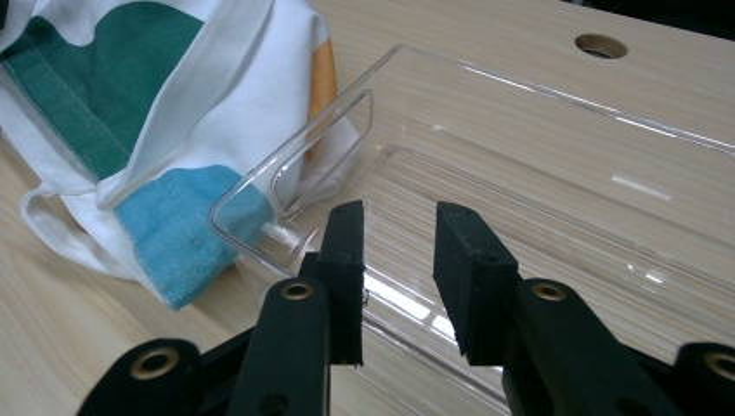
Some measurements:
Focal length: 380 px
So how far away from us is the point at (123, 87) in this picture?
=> Around 23.8 cm.
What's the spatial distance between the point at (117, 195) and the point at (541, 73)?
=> Around 34.6 cm.
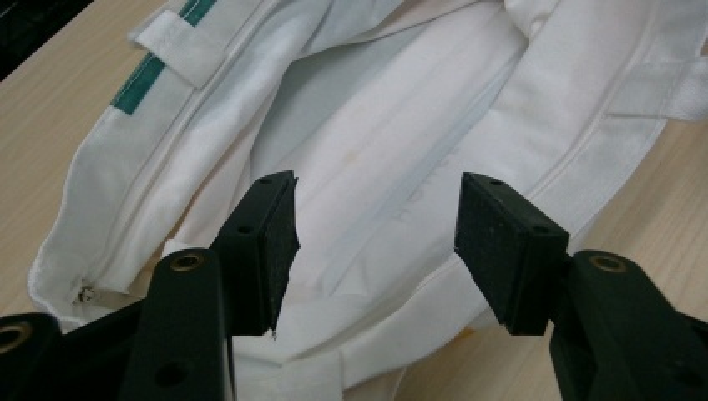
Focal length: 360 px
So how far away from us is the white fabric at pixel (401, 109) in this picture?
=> Around 22.5 cm.
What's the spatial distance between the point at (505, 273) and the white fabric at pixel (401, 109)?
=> Around 16.0 cm.
